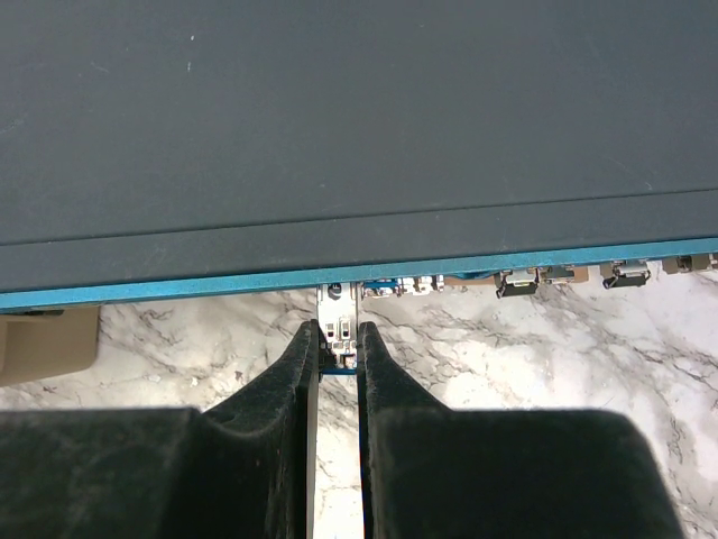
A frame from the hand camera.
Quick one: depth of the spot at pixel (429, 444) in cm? The z-distance from the camera to the spot at pixel (429, 444) is 3.2 cm.
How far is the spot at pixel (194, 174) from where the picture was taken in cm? The camera is separated from the spot at pixel (194, 174) by 14.1 cm.
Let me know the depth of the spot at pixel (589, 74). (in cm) The spot at pixel (589, 74) is at a depth of 14.5 cm.
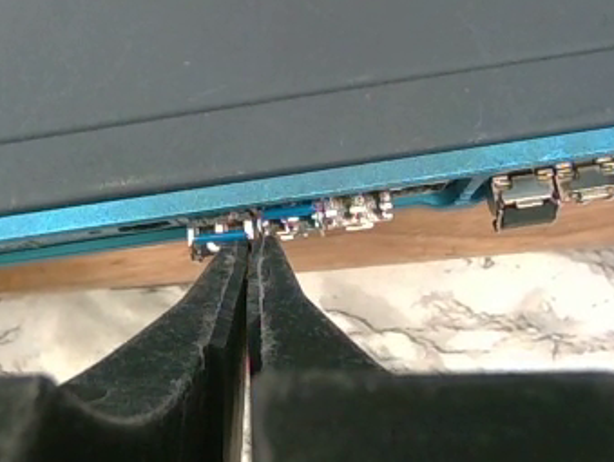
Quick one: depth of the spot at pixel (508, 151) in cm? The z-distance from the camera to the spot at pixel (508, 151) is 13.7 cm.
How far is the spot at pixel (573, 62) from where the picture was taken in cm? The camera is separated from the spot at pixel (573, 62) by 13.8 cm.
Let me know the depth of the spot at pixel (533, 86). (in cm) The spot at pixel (533, 86) is at a depth of 13.8 cm.
